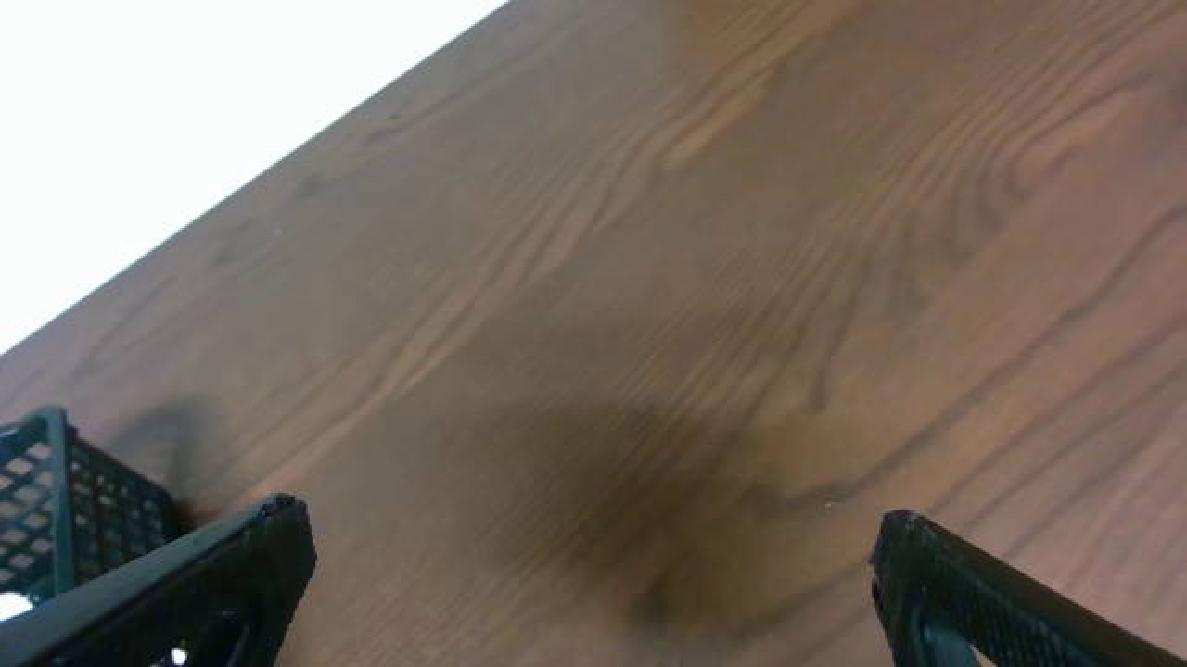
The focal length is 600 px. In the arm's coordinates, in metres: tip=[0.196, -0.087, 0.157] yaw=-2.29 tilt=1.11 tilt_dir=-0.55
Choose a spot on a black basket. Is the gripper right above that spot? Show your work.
Black basket: pixel (88, 515)
Spot straight below the gripper: below the picture
Error right in the picture ≈ -0.280 m
Error up in the picture ≈ 0.070 m
Picture right, in the arm's axes = (cos(yaw), sin(yaw)) = (cos(-2.29), sin(-2.29)) = (-0.659, -0.752)
Picture up, in the arm's axes = (-sin(yaw), cos(yaw)) = (0.752, -0.659)
Move = error right × picture right + error up × picture up = -0.280 × (-0.659, -0.752) + 0.070 × (0.752, -0.659) = (0.237, 0.164) m
Goal = tip + move = (0.196, -0.087) + (0.237, 0.164) = (0.433, 0.077) m
Distance to move = √(0.237² + 0.164²) = 0.288 m
Lined up (within 0.02 m)? 0.288 ≥ 0.02, so no
